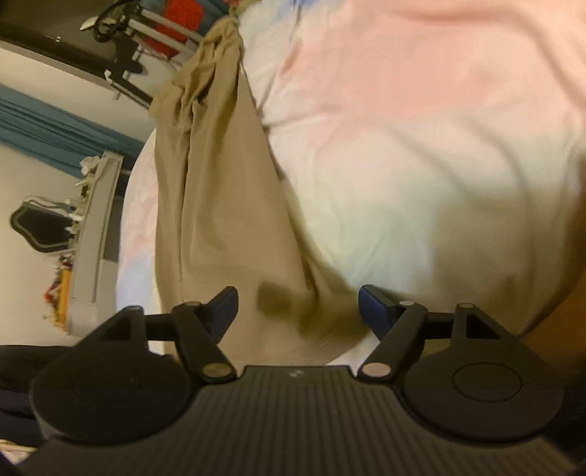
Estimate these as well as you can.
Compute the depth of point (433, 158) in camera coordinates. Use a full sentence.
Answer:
Judging by eye, point (433, 158) is 13.4 centimetres from the camera.
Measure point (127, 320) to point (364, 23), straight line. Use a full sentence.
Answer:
Between point (127, 320) and point (364, 23), the distance is 28.9 centimetres.
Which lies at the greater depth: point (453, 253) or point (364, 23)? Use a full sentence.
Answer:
Of point (453, 253) and point (364, 23), the one farther from the camera is point (364, 23).
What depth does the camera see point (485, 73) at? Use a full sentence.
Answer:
From where the picture was taken, point (485, 73) is about 11.4 centimetres away.
